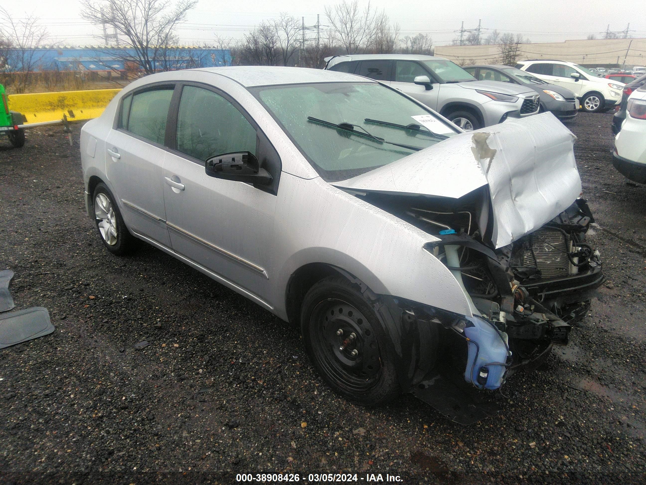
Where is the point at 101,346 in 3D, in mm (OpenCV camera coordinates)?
(-1471, 689, 2955)

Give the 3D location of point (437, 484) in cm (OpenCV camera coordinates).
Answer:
(52, 109, 201)

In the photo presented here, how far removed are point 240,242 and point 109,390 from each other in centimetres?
113

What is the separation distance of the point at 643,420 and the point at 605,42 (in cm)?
8475

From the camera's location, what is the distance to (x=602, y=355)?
2.90 meters

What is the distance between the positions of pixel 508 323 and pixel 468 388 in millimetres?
411

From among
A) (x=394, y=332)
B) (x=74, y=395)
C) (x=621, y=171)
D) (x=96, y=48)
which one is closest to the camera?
(x=394, y=332)

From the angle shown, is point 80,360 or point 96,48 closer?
point 80,360

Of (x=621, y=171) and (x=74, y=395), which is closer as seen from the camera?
(x=74, y=395)

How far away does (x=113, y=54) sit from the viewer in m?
14.7

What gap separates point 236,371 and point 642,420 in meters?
2.27

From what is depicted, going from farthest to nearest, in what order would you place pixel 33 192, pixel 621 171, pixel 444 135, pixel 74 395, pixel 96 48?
1. pixel 96 48
2. pixel 33 192
3. pixel 621 171
4. pixel 444 135
5. pixel 74 395

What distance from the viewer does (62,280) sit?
12.5ft

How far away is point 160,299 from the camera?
11.7 ft

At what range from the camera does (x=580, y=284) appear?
8.04ft

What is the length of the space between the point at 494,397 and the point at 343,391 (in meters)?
0.82

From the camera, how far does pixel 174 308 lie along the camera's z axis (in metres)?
3.45

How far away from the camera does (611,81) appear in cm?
1472

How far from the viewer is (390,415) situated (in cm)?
241

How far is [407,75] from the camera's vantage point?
31.2ft

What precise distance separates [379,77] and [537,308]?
841 cm

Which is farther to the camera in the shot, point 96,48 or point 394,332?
point 96,48

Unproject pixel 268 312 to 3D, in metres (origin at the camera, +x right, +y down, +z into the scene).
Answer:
(-0.42, 0.54, 3.41)
